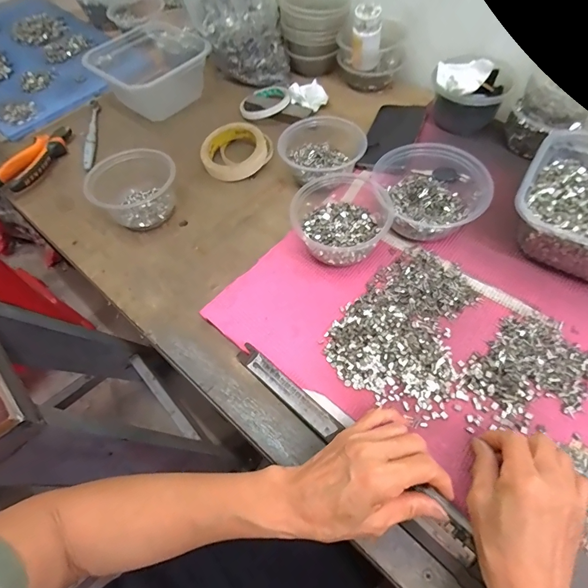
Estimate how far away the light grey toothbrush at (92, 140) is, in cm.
62.6
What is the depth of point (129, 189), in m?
0.488
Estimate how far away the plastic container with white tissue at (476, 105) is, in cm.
55.5
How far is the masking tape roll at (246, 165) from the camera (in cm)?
57.8
